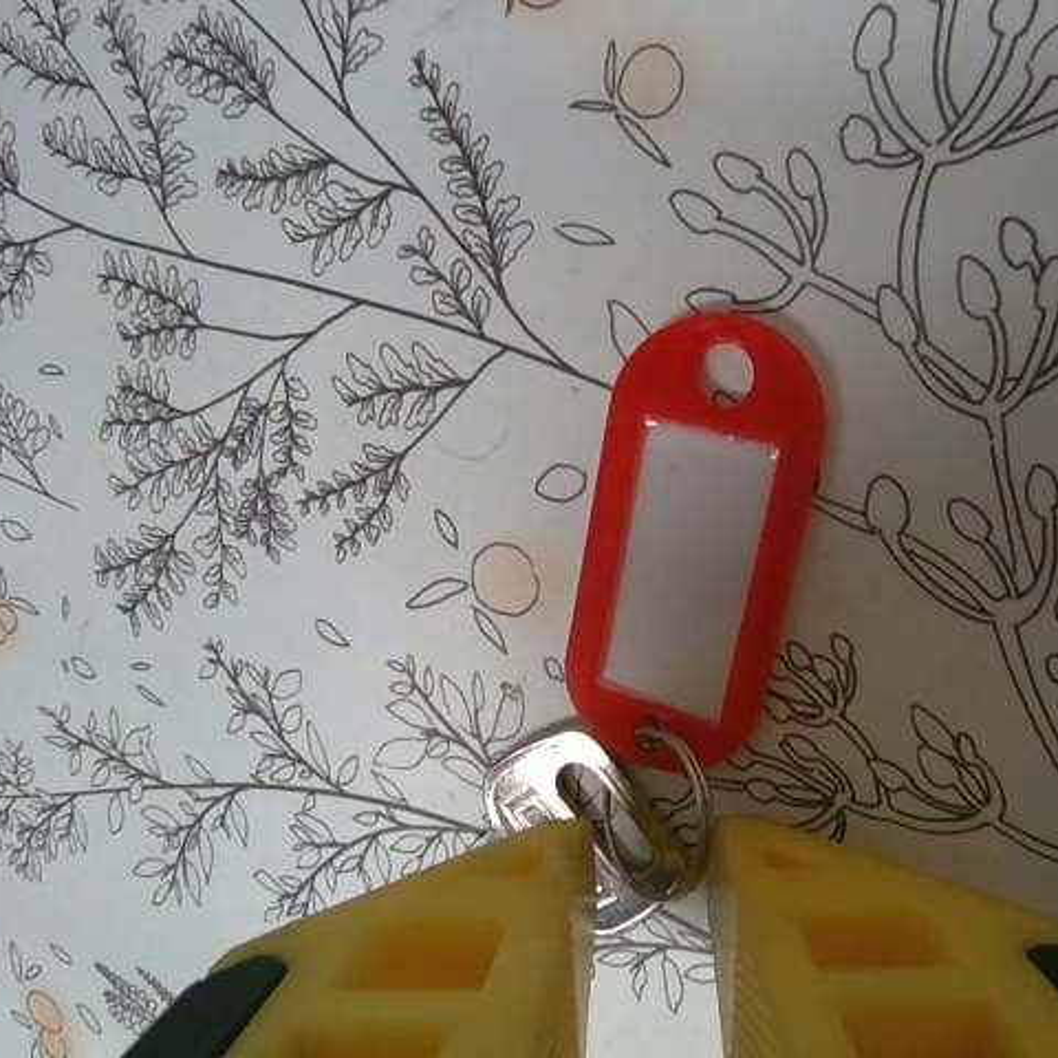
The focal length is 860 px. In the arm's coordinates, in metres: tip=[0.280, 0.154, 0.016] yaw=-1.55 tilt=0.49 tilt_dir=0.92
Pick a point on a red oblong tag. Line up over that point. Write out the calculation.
Red oblong tag: at (697, 541)
Spot straight below the gripper: (664, 839)
Offset right in the picture ~ 0.005 m
Offset up in the picture ~ 0.034 m
Picture right, in the arm's axes = (cos(yaw), sin(yaw)) = (cos(-1.55), sin(-1.55)) = (0.021, -1.000)
Picture up, in the arm's axes = (-sin(yaw), cos(yaw)) = (1.000, 0.021)
Move = offset right * picture right + offset up * picture up = 0.005 * (0.021, -1.000) + 0.034 * (1.000, 0.021) = (0.034, -0.004) m
Goal = tip + move = (0.280, 0.154) + (0.034, -0.004) = (0.314, 0.150) m
Length of the move = sqrt(0.034**2 + (-0.004)**2) = 0.034 m
Already lined up (within 0.02 m)? 0.034 >= 0.02, so no
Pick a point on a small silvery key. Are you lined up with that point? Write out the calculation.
Small silvery key: at (554, 787)
Spot straight below the gripper: (664, 839)
Offset right in the picture ~ -0.014 m
Offset up in the picture ~ 0.003 m
Picture right, in the arm's axes = (cos(yaw), sin(yaw)) = (cos(-1.55), sin(-1.55)) = (0.021, -1.000)
Picture up, in the arm's axes = (-sin(yaw), cos(yaw)) = (1.000, 0.021)
Move = offset right * picture right + offset up * picture up = -0.014 * (0.021, -1.000) + 0.003 * (1.000, 0.021) = (0.003, 0.014) m
Goal = tip + move = (0.280, 0.154) + (0.003, 0.014) = (0.283, 0.168) m
Length of the move = sqrt(0.003**2 + 0.014**2) = 0.014 m
Lined up (within 0.02 m)? 0.014 < 0.02, so yes
